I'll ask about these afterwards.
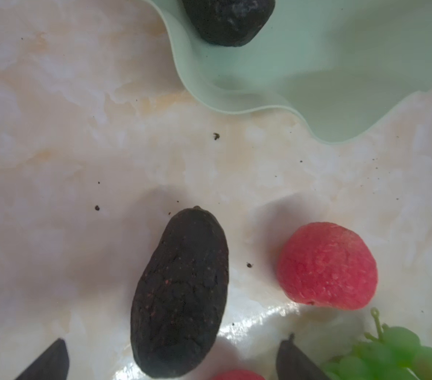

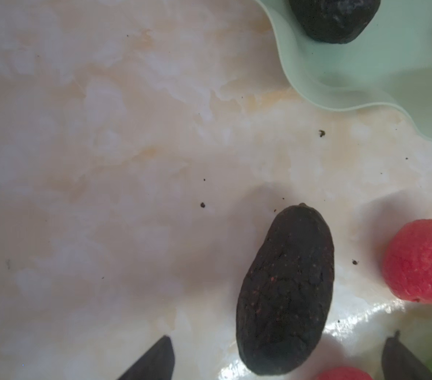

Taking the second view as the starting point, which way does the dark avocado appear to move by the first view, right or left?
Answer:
Left.
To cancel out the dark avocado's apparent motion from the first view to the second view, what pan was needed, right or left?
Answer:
Right.
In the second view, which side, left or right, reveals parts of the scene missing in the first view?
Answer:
Left.
